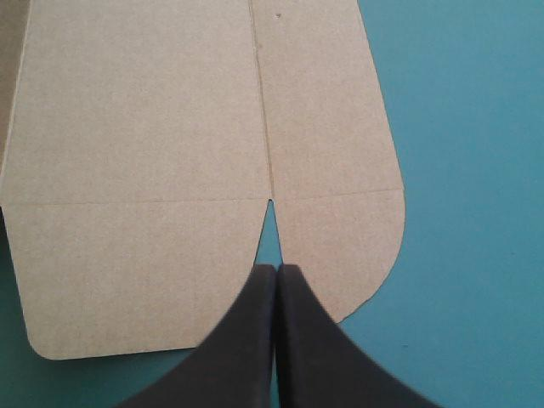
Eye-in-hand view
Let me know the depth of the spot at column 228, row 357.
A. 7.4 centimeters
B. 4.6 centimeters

A

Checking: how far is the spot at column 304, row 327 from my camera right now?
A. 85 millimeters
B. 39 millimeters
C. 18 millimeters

A

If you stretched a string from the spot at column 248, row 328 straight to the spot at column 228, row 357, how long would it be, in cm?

1.1 centimeters.

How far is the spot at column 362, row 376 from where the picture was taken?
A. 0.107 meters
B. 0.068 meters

B

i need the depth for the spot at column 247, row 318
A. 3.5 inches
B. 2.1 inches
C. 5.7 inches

A

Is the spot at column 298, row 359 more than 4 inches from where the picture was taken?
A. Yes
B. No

B

